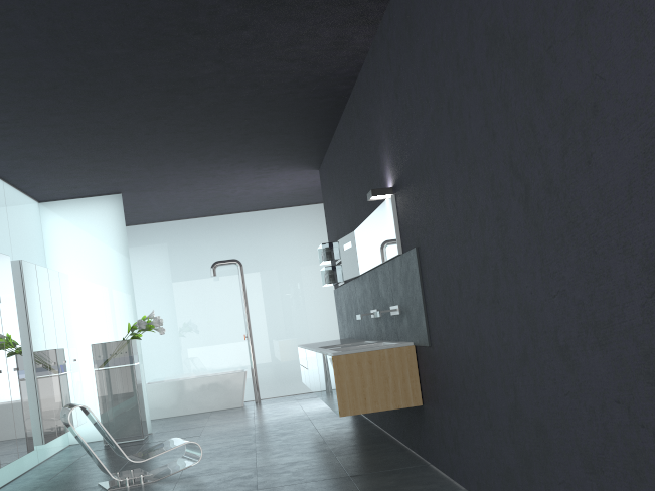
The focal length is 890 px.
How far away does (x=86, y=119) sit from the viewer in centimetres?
947

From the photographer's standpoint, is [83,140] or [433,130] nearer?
[433,130]

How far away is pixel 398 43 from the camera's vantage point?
6.98m

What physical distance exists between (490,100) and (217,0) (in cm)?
271

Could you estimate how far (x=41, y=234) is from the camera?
45.4 ft

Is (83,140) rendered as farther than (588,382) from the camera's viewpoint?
Yes

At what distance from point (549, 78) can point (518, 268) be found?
3.61 feet

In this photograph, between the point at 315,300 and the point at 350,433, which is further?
the point at 315,300

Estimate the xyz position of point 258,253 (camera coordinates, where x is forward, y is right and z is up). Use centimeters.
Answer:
(1799, -139, -16)

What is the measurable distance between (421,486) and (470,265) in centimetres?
213

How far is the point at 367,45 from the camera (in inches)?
323

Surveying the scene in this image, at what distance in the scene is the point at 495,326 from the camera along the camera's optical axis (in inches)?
203

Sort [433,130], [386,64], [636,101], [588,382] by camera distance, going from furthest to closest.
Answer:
[386,64]
[433,130]
[588,382]
[636,101]

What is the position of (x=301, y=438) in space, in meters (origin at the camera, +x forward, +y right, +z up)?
(10.73, -0.32, -2.35)

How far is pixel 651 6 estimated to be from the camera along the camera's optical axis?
2.93m

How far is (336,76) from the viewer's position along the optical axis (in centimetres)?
910

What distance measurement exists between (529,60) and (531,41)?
90mm

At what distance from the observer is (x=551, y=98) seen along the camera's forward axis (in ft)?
12.8

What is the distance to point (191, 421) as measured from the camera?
49.3 ft

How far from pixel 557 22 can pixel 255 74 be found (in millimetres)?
5246

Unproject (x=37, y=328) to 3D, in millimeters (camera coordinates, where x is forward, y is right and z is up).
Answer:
(10978, -3560, -1023)

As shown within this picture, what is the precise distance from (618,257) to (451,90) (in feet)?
8.00

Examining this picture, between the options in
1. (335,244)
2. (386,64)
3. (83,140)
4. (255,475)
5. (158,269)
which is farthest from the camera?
(158,269)
